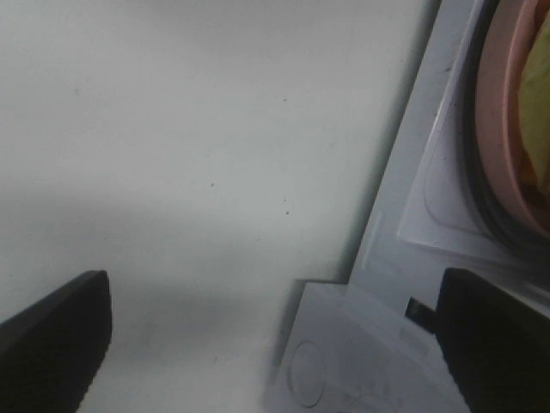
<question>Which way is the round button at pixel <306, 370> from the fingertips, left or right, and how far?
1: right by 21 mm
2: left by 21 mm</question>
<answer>1</answer>
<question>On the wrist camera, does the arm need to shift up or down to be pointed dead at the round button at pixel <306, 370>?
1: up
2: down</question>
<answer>2</answer>
